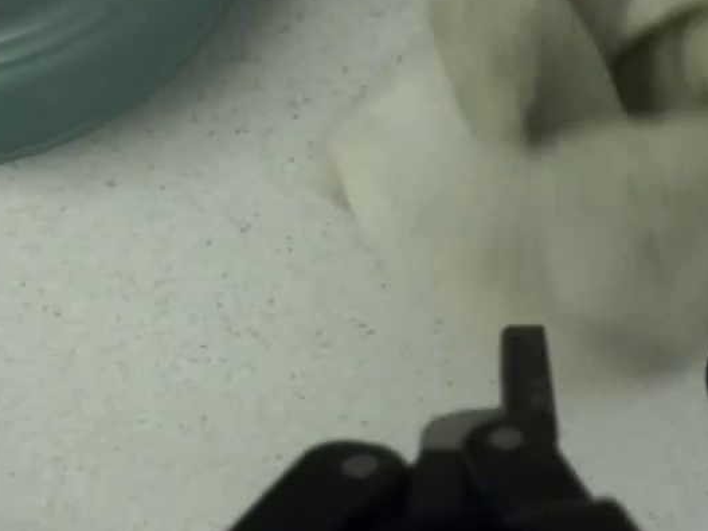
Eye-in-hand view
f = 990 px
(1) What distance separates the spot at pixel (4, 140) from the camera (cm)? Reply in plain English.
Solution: The spot at pixel (4, 140) sits about 29 cm away.
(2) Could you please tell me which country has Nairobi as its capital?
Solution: Kenya
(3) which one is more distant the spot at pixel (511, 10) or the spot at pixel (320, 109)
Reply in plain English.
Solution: The spot at pixel (320, 109) is the more distant one.
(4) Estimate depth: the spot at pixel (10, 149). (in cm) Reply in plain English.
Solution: It's about 29 cm away.
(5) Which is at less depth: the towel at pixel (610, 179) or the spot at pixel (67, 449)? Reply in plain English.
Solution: the towel at pixel (610, 179)
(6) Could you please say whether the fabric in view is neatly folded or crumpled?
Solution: The fabric looks crumpled.
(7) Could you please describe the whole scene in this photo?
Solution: A pale, speckled surface fills most of the view, with part of a round, dark green item that looks like a plate at the top left. A crumpled beige cloth, somewhat blurred, lies at the upper right. The black fingers of a gripper reach in from the bottom edge.
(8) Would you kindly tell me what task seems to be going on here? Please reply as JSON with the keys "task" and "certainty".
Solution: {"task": "handling a cloth on a surface, perhaps to wipe or move it", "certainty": "low"}
